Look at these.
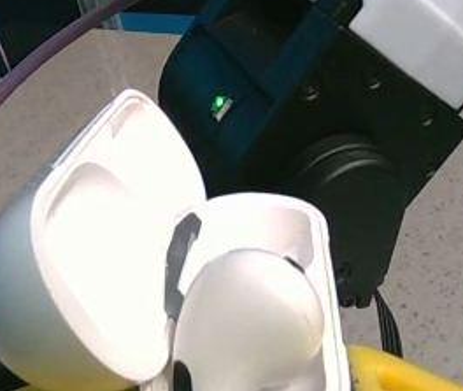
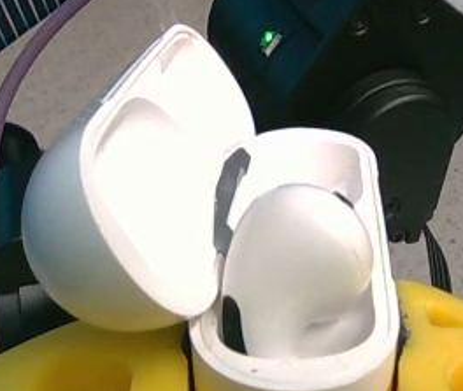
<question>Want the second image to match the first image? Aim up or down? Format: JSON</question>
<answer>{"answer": "up"}</answer>
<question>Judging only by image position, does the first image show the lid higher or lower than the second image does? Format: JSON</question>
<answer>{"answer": "lower"}</answer>
